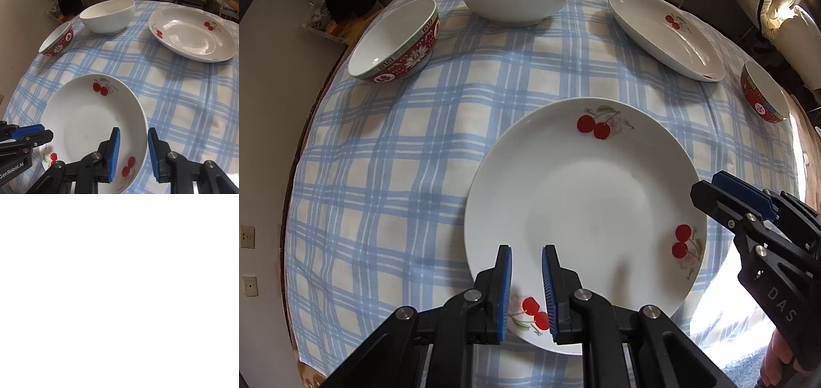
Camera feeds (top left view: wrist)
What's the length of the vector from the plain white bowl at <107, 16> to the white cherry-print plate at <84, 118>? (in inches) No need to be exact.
About 7 inches.
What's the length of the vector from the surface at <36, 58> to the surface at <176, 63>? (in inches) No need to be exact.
About 18 inches.
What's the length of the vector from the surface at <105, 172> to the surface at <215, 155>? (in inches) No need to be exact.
About 6 inches.
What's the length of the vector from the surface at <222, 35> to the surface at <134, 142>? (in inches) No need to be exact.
About 11 inches.
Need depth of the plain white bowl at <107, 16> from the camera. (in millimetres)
About 208 millimetres.
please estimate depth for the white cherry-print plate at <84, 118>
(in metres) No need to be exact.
About 0.19 metres.
